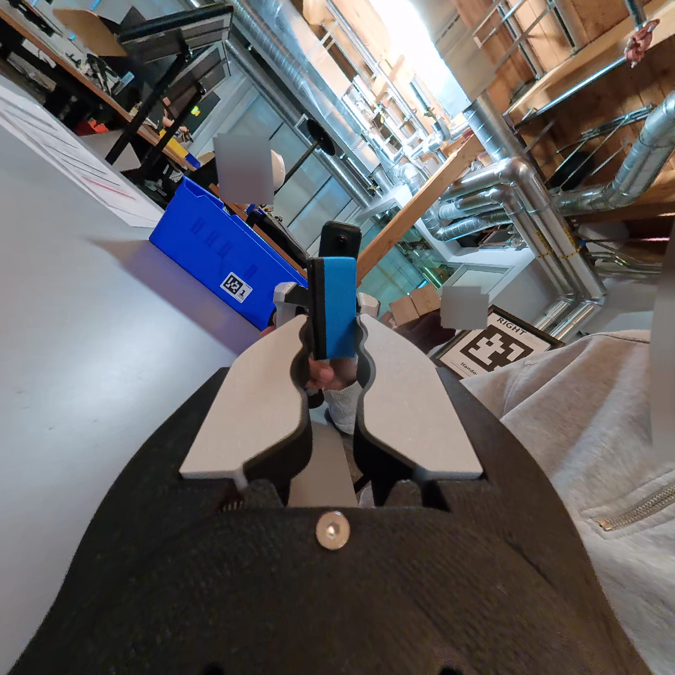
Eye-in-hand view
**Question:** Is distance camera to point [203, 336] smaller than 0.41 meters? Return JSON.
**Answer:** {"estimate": true}

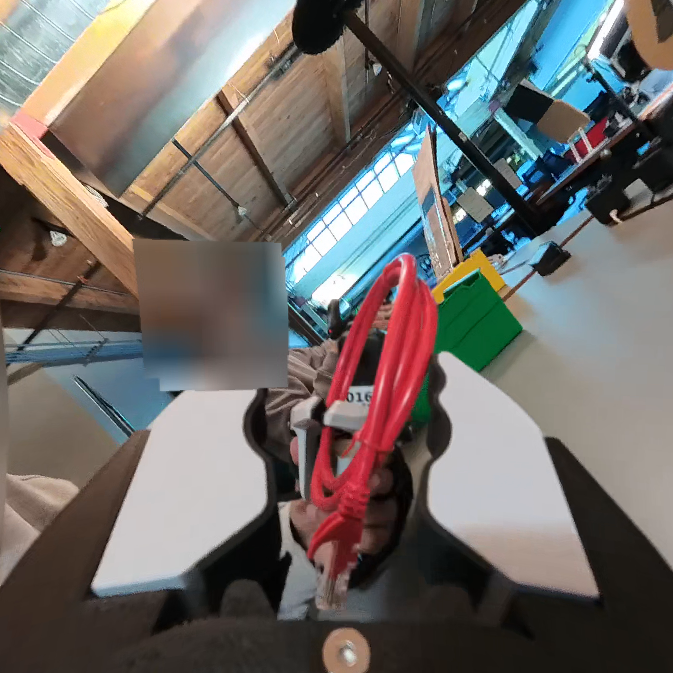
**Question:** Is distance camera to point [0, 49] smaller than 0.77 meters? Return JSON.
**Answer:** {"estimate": false}

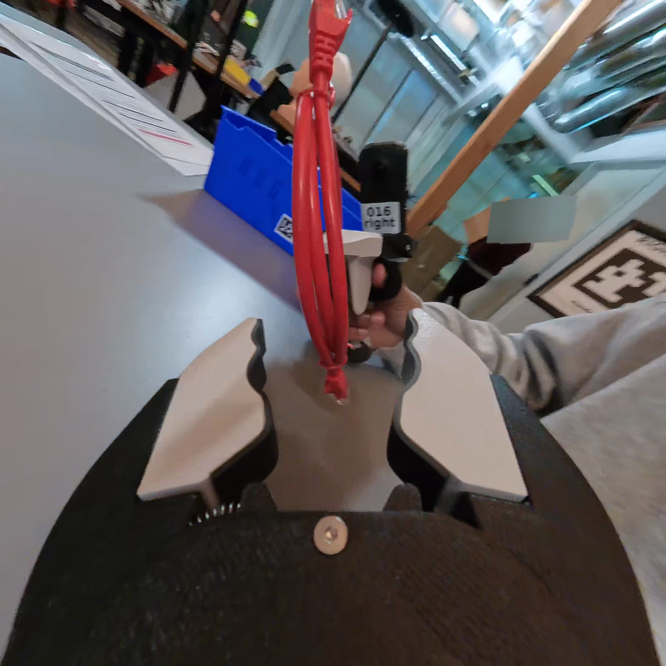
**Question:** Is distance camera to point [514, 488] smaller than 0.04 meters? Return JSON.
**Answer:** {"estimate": false}

